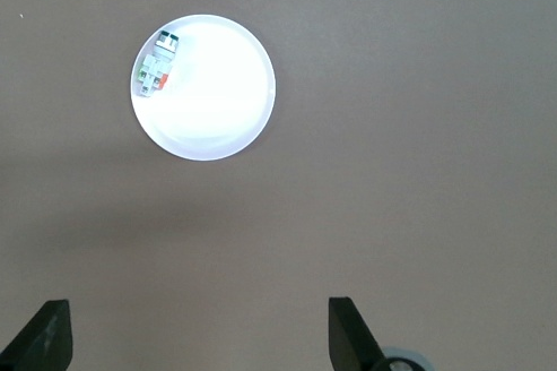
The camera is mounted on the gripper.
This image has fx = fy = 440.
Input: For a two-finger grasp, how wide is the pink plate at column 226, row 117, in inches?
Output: Somewhere near 7.3 in.
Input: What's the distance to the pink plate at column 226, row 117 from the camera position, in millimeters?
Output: Looks like 578 mm.
